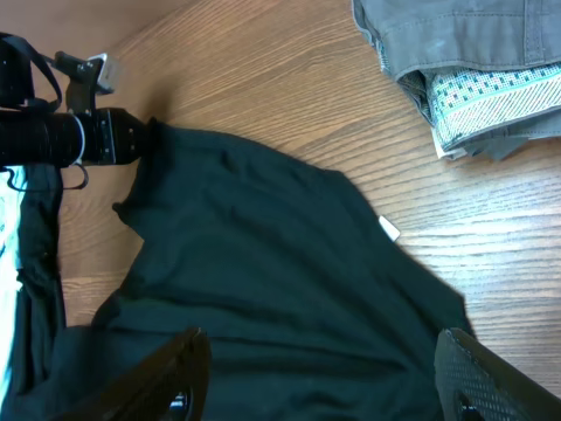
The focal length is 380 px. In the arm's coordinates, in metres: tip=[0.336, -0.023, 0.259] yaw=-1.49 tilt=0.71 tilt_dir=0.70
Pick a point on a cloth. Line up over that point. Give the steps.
Cloth: pixel (271, 267)
Where the gripper would land: (458, 285)
Error right in the image ≈ -0.198 m
Error up in the image ≈ 0.013 m
Image right, in the arm's axes = (cos(yaw), sin(yaw)) = (cos(-1.49), sin(-1.49)) = (0.081, -0.997)
Image up, in the arm's axes = (-sin(yaw), cos(yaw)) = (0.997, 0.081)
Move = error right × image right + error up × image up = -0.198 × (0.081, -0.997) + 0.013 × (0.997, 0.081) = (-0.003, 0.198) m
New position = tip + move = (0.336, -0.023) + (-0.003, 0.198) = (0.333, 0.175) m
Length of the move = √((-0.003)² + 0.198²) = 0.198 m
Lined up to begin with (within 0.02 m)? 0.198 ≥ 0.02, so no
